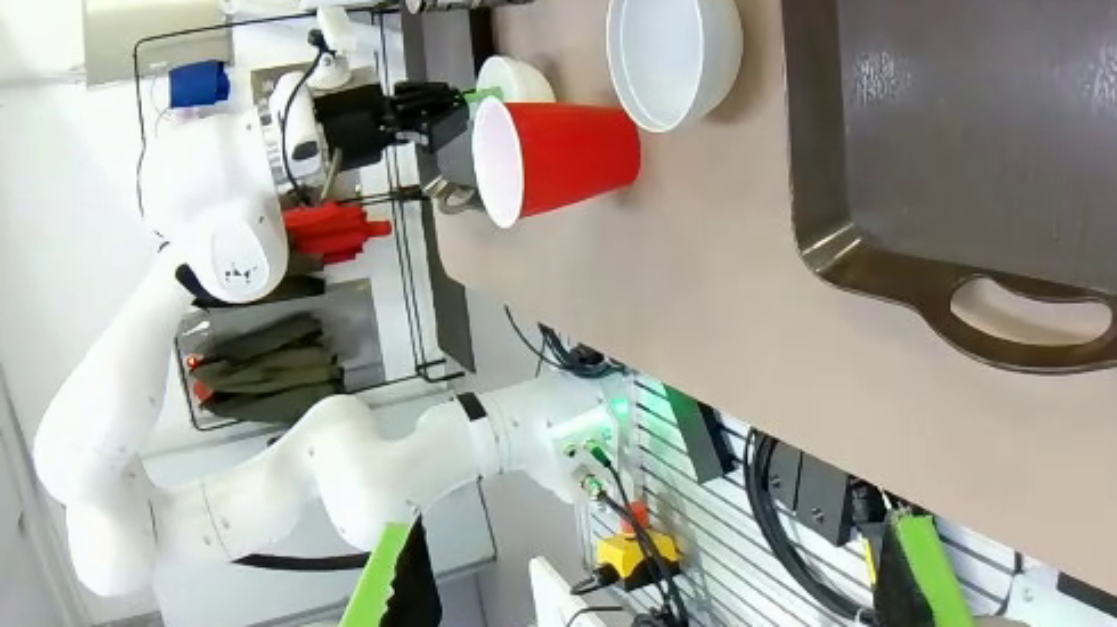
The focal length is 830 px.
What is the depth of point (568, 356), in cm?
107.9
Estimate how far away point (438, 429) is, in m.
1.009
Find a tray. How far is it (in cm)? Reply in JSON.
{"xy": [1061, 21], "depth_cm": 29.6}
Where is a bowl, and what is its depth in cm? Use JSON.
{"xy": [675, 39], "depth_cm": 53.8}
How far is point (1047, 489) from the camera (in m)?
0.356
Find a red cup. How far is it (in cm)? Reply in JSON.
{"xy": [545, 158], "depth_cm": 57.0}
